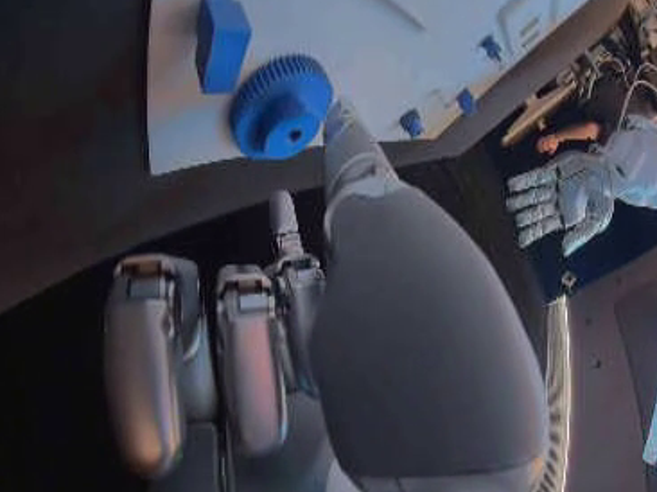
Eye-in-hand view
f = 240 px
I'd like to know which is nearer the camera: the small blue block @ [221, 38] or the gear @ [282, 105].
the small blue block

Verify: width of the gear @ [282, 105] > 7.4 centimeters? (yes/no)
no

